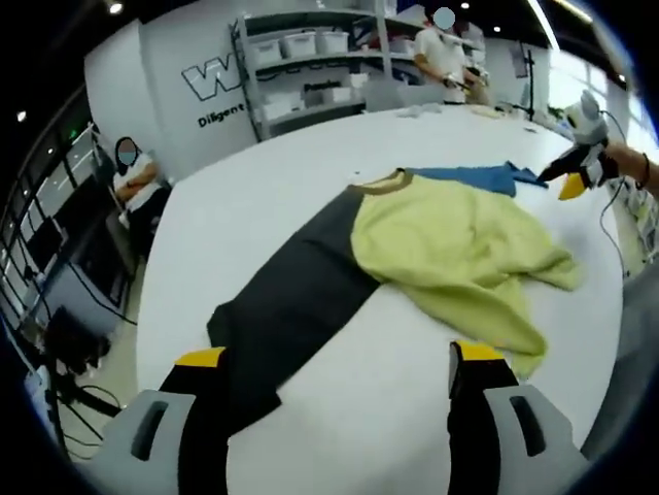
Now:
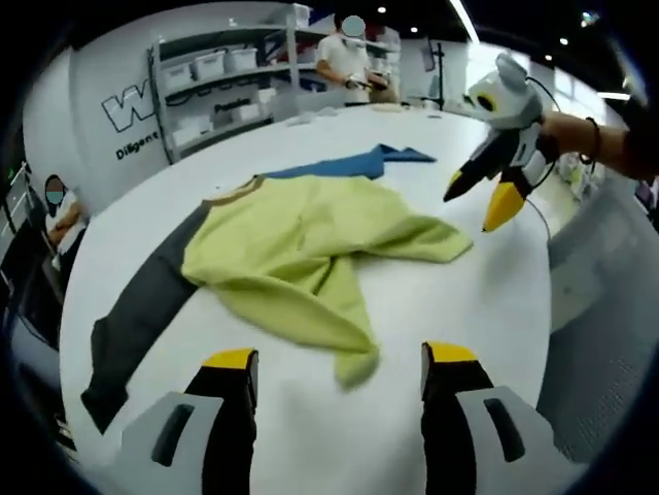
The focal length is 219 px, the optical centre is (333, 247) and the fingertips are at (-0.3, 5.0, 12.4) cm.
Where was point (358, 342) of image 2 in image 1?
[535, 347]
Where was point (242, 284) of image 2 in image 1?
[451, 291]
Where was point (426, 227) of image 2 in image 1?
[563, 259]
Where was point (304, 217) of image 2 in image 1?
[477, 228]
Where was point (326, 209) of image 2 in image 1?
[497, 226]
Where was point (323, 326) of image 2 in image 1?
[512, 332]
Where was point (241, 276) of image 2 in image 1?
[457, 284]
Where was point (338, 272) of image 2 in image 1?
[514, 288]
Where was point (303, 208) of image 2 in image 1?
[471, 219]
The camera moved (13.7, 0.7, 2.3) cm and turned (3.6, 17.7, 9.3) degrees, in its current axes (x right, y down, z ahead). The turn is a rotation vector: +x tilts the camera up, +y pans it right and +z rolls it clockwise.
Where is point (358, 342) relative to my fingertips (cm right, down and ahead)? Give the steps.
Match in image 1: (535, 347)
Lens distortion: too large to triangulate
Depth ~ 14.7 cm
Right of the camera ~ 1.8 cm
Down from the camera ~ 6.9 cm
From the fingertips = (right, down, depth) - fingertips = (1.8, 6.9, 14.7) - (-0.3, 5.0, 12.4) = (2.1, 1.9, 2.3) cm
Would the fingertips close on that exact spot? no
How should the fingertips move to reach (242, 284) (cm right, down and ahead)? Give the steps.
Match in image 1: (451, 291)
Lens distortion: too large to triangulate
Depth ~ 18.0 cm
Right of the camera ~ -8.1 cm
Down from the camera ~ 3.3 cm
From the fingertips = (right, down, depth) - fingertips = (-8.1, 3.3, 18.0) - (-0.3, 5.0, 12.4) = (-7.8, -1.7, 5.6) cm
Would the fingertips close on that exact spot? no
